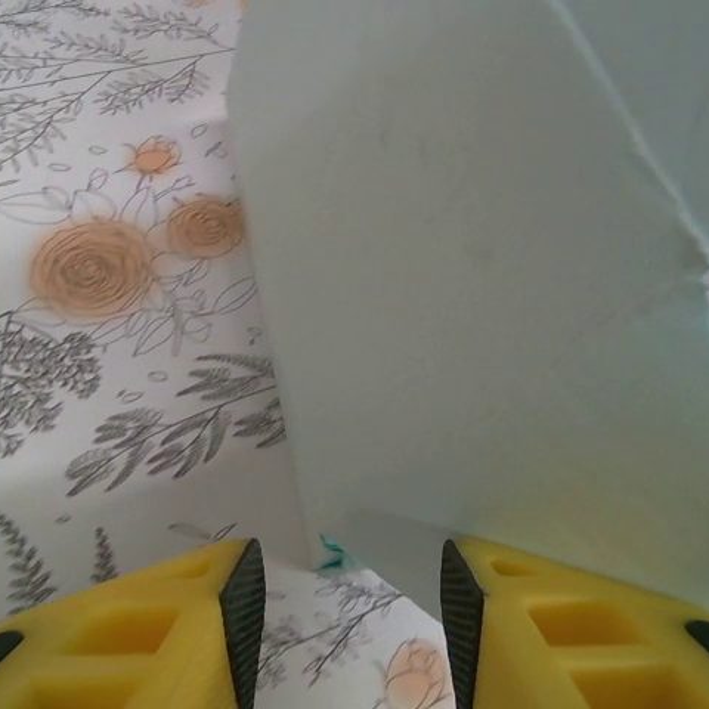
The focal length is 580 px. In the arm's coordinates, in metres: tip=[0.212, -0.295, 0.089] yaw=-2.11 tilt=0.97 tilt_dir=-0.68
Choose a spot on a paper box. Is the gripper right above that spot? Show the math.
Paper box: at (502, 427)
Where the gripper would land: (298, 609)
Offset right in the picture ≈ 0.016 m
Offset up in the picture ≈ 0.014 m
Picture right, in the arm's axes = (cos(yaw), sin(yaw)) = (cos(-2.11), sin(-2.11)) = (-0.513, -0.858)
Picture up, in the arm's axes = (-sin(yaw), cos(yaw)) = (0.858, -0.513)
Move = offset right × picture right + offset up × picture up = 0.016 × (-0.513, -0.858) + 0.014 × (0.858, -0.513) = (0.004, -0.021) m
Goal = tip + move = (0.212, -0.295) + (0.004, -0.021) = (0.216, -0.316) m
Distance to move = √(0.004² + (-0.021)²) = 0.021 m
Lined up (within 0.02 m)? 0.021 ≥ 0.02, so no
